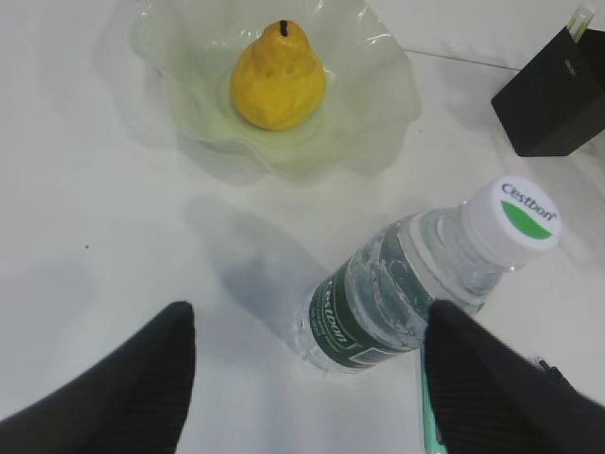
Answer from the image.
Query: Checking: how far is the surface at <553, 127> from the bottle seen at <406, 293> in m? Leave out the unit.
Result: 0.315
Query: How far is the surface at <41, 332> from the surface at <552, 107> in m? Leave out the unit.
Result: 0.443
Query: From this vantage point, how far off is the surface at <228, 38> in m? Leave out the unit.
Result: 0.397
